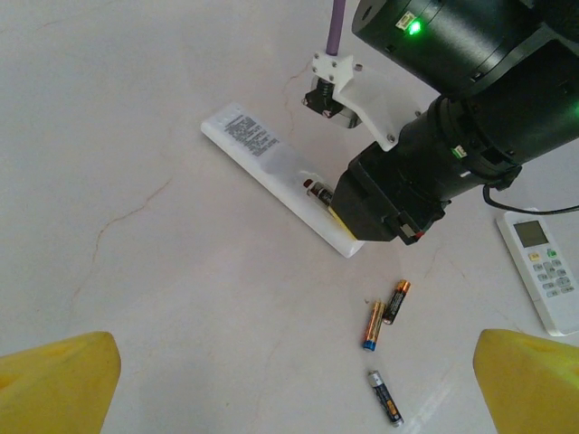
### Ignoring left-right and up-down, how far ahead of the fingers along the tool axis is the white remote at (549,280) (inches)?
8.8 in

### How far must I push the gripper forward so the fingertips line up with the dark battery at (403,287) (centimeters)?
19.2 cm

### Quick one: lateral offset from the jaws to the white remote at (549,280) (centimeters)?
right: 25.8 cm

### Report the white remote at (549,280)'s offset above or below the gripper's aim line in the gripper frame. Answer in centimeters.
down: 14.0 cm

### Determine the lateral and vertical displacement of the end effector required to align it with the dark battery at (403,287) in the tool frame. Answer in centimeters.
right: 9.9 cm / down: 12.4 cm

